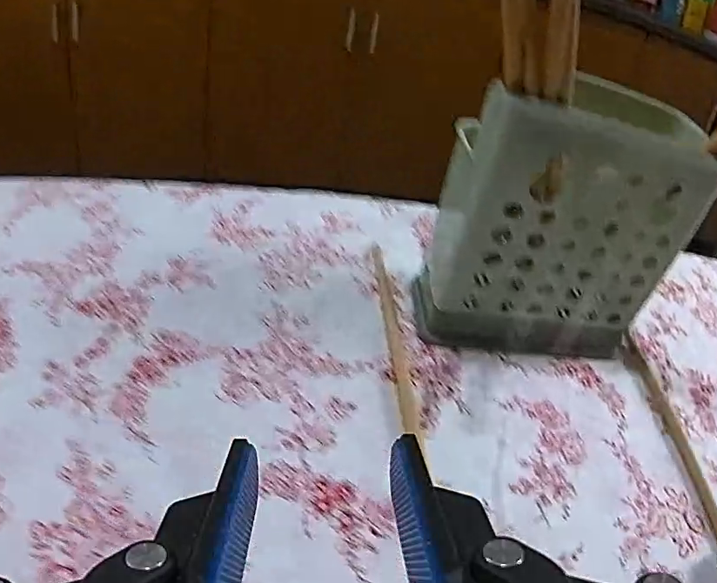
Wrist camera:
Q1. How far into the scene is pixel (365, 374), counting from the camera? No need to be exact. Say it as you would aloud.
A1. Twenty-six centimetres.

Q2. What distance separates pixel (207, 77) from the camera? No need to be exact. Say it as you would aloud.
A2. One hundred twenty-seven centimetres.

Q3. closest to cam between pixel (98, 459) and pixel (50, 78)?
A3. Pixel (98, 459).

